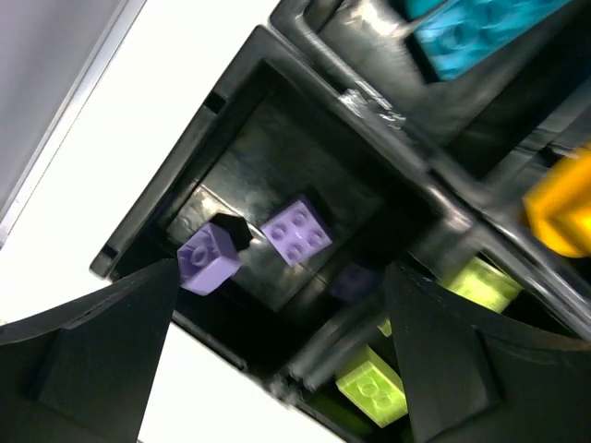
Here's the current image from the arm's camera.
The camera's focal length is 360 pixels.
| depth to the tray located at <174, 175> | 157 mm |
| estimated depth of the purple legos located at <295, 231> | 219 mm |
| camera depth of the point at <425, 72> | 207 mm |
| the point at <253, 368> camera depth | 221 mm |
